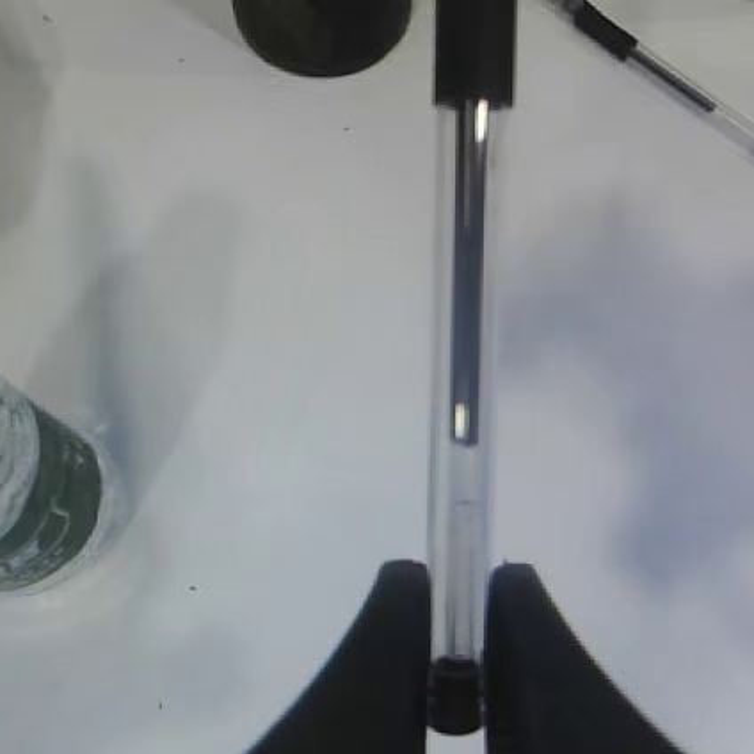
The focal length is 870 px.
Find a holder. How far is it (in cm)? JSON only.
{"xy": [320, 32], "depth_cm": 36.6}
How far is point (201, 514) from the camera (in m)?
0.326
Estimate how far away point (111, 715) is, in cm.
30.3
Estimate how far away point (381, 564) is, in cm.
32.4
